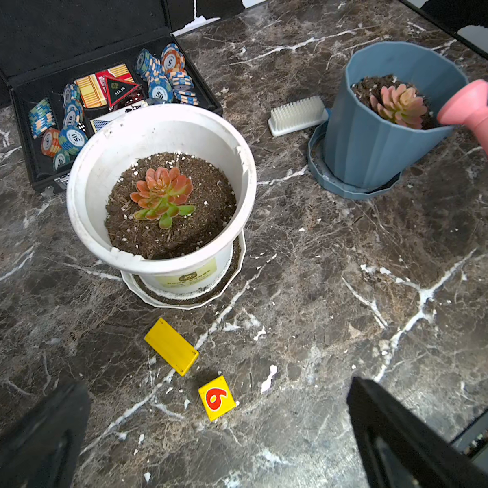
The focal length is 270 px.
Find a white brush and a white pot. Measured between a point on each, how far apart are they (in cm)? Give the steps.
White brush: at (301, 114), depth ≈ 41.3 cm
White pot: at (173, 127), depth ≈ 28.3 cm
Gap in the image plane ≈ 18.5 cm
Depth gap = 41.3 - 28.3 = 13.0 cm
Total distance = √(gap in the image plane² + depth gap²) = √(18.5² + 13.0²) = 22.6 cm
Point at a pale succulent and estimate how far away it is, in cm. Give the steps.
Position in the image: (401, 107)
Edges: (381, 96), (425, 113)
Apparent size = √((425 - 381)² + (113 - 96)²) = 47 px
True size ≈ 5.3 cm
Distance from the camera = focal length · true size / apparent size = 270 · 5.3 / 47 = 30.4 cm
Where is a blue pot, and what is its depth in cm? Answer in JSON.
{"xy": [371, 148], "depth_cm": 31.1}
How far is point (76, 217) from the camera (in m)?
0.223
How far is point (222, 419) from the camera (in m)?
0.289
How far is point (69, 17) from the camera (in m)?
0.421
